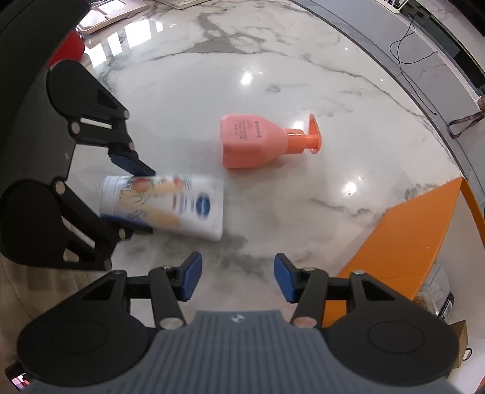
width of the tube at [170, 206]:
5 cm
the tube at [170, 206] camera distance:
18 cm
